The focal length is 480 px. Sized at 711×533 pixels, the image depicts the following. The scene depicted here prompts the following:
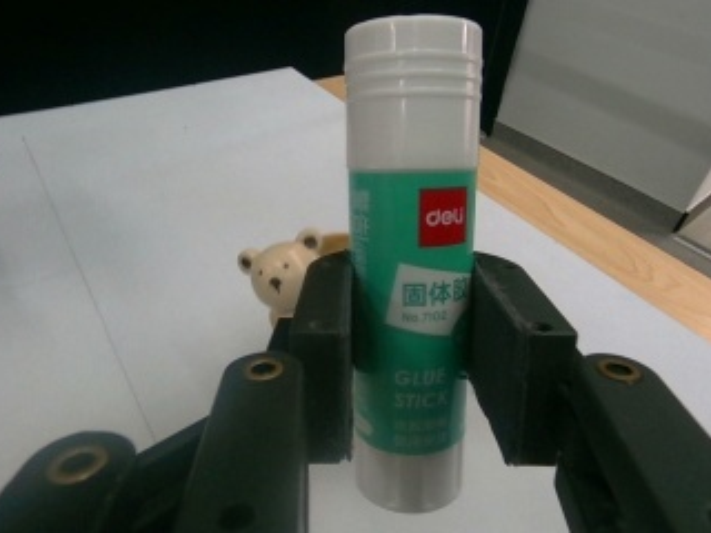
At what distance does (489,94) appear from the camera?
67.39 inches

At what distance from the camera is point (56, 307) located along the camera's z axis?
28.6 centimetres

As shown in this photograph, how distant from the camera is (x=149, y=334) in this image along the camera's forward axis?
275 millimetres

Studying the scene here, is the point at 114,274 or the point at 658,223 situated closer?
the point at 114,274

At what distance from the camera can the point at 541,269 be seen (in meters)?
0.33

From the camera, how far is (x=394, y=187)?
0.09 meters

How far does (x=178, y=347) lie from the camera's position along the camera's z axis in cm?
26.9

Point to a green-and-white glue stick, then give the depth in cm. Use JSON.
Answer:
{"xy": [414, 236], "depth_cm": 8.9}

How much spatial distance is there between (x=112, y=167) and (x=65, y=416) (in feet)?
0.77

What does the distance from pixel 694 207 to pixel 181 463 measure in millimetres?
1785

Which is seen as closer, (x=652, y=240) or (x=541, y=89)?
(x=652, y=240)

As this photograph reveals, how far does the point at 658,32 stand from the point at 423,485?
1616 mm

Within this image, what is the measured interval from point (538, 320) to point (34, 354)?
276mm

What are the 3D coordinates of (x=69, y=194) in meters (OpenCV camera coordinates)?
(-0.216, -0.055, 0.368)

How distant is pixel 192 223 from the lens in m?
0.35

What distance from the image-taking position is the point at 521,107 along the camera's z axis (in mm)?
1713

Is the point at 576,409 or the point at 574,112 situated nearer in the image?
the point at 576,409

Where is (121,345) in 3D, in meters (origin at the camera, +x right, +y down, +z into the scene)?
(-0.129, 0.043, 0.268)
